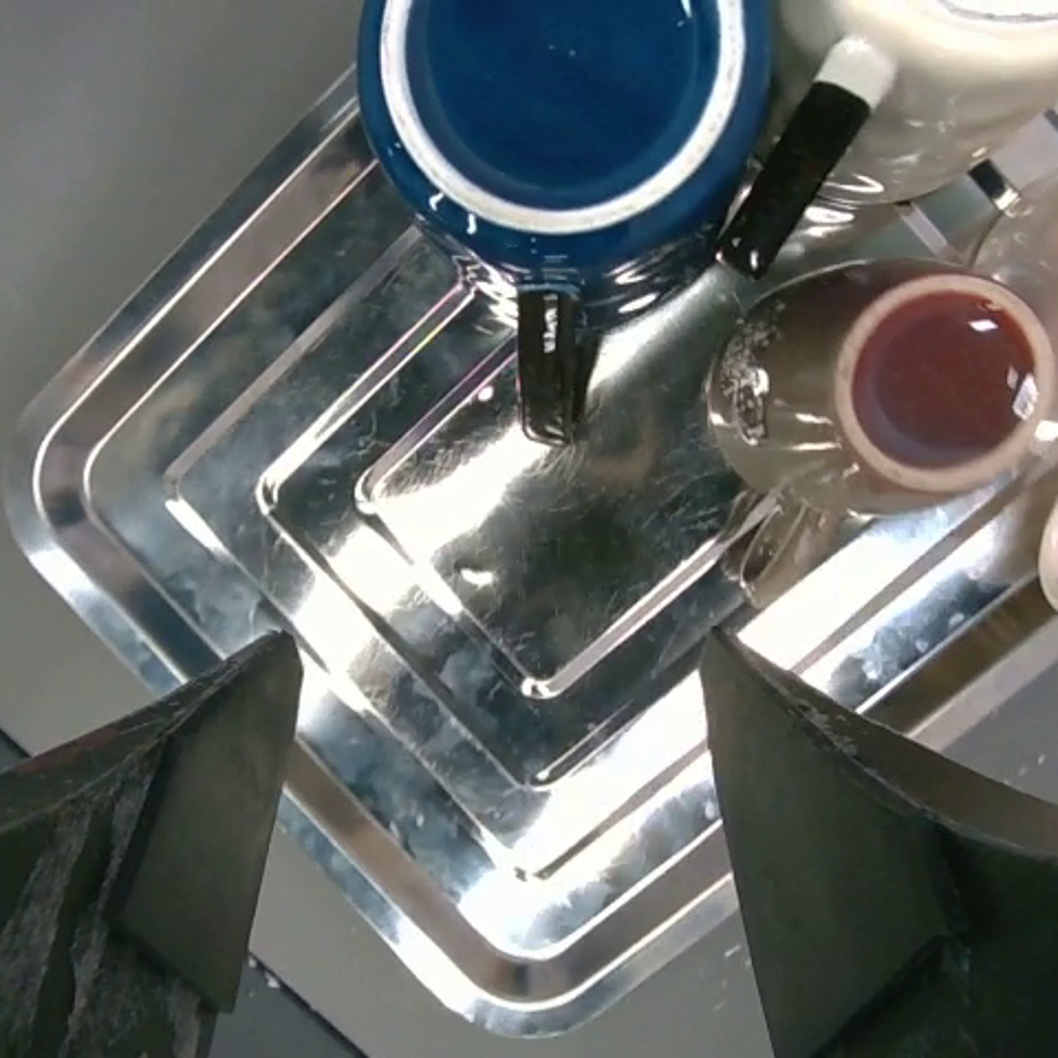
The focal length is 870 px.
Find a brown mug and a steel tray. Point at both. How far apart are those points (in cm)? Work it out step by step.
Brown mug: at (918, 382), depth ≈ 16.5 cm
Steel tray: at (203, 563), depth ≈ 27.3 cm
Offset in the image plane ≈ 18.1 cm
Depth offset = 27.3 − 16.5 = 10.8 cm
Straight-line distance = √(offset in the image plane² + depth offset²) = √(18.1² + 10.8²) = 21.1 cm
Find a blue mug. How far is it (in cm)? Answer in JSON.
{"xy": [565, 93], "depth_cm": 16.7}
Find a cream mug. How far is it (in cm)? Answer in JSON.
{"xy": [975, 40], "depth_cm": 15.8}
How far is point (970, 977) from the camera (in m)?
0.07
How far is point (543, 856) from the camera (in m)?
0.28
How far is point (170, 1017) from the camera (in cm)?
9.3
